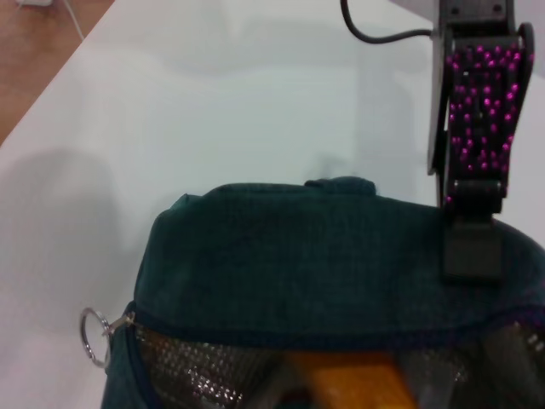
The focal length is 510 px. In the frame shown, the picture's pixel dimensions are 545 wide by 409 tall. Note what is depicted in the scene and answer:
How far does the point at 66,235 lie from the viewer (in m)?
0.371

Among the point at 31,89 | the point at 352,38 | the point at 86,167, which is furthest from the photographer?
the point at 31,89

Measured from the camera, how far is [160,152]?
43.1 centimetres

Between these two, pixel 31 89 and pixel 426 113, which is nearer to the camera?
pixel 426 113

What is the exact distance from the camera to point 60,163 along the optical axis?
396 mm

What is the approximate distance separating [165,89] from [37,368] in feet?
0.830

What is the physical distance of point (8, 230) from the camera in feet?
1.181

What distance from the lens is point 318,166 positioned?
48.7cm

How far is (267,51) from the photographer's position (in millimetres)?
531

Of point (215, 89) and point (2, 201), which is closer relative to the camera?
point (2, 201)

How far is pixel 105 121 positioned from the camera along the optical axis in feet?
1.398

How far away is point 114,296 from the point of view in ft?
1.185

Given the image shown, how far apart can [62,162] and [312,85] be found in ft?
0.847

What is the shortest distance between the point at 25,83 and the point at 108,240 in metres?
1.021

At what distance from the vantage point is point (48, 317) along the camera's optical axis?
34.1cm

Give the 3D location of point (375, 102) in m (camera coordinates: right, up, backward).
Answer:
(0.103, 0.111, -0.552)

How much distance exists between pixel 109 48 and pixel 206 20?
10.8 cm

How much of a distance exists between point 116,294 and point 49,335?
4.8 cm

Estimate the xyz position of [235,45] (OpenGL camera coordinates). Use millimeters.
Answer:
(-43, 161, -519)

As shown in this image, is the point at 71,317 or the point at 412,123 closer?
the point at 71,317

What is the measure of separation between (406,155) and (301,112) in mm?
120

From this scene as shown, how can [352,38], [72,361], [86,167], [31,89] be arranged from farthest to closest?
[31,89], [352,38], [86,167], [72,361]

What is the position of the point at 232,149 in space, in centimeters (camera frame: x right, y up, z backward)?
(-4.1, 5.1, -46.0)
